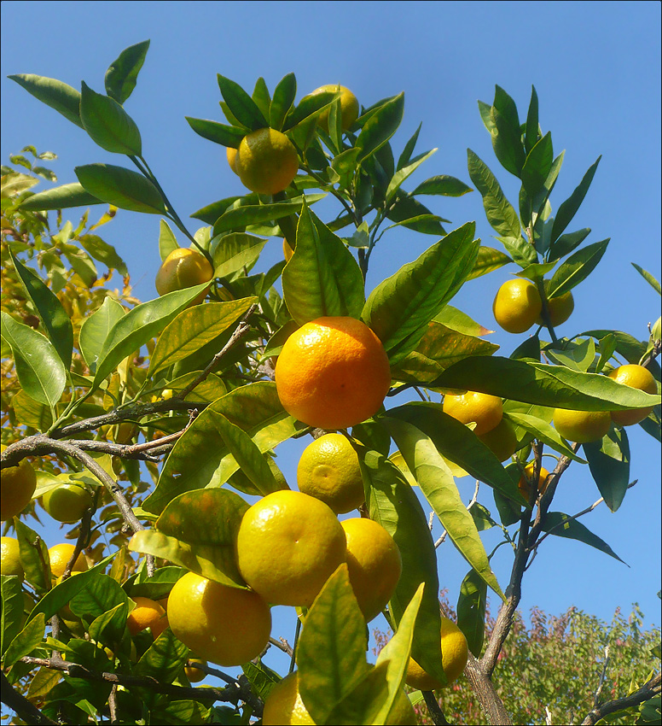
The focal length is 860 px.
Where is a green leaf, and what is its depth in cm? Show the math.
Location: (443, 495)
Edges: (397, 418), (504, 600)
Apparent size = √((504 − 397)² + (600 − 418)²) = 211 px
True size ≈ 11.0 cm
Depth = focal length × true size / apparent size = 860 × 11.0 / 211 = 44.8 cm
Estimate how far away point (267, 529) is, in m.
0.412
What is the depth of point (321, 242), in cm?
46.2
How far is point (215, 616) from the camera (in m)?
0.426
